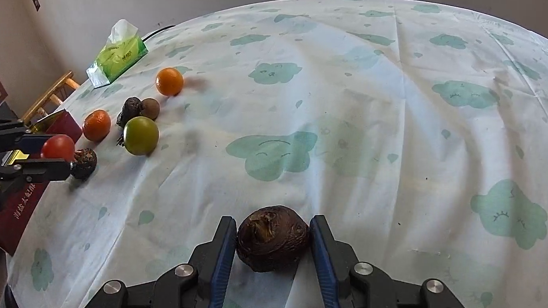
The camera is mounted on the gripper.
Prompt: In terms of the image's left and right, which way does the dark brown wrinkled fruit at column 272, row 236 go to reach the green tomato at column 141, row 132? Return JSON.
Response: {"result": "left"}

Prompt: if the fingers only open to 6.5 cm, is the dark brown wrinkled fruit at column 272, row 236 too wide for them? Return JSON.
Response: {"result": false}

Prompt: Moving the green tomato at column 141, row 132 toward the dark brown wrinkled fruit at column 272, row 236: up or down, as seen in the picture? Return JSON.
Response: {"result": "down"}

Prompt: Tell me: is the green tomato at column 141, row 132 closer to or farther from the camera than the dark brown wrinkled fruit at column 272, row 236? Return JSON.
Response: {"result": "farther"}

